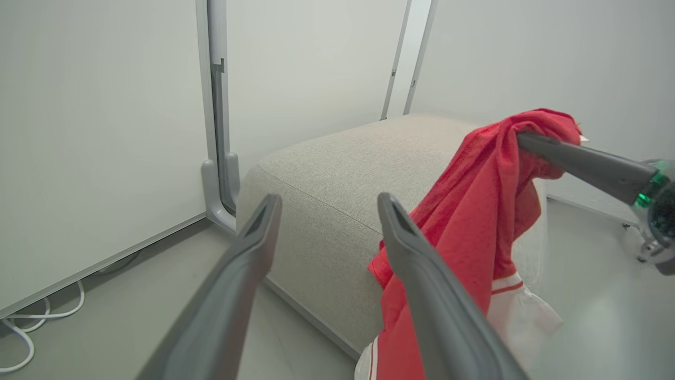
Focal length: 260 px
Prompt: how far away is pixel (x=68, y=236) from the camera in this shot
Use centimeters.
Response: About 48.7 cm.

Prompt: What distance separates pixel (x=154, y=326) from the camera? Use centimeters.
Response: About 52.8 cm from the camera.

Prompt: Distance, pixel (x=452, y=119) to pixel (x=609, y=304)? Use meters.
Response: Best guess: 0.772 m.

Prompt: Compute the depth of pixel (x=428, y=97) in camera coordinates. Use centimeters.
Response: Somewhere near 137.3 cm.

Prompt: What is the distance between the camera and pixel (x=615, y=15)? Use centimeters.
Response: It's about 84.4 cm away.

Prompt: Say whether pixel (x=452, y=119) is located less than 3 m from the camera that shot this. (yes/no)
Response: Yes.

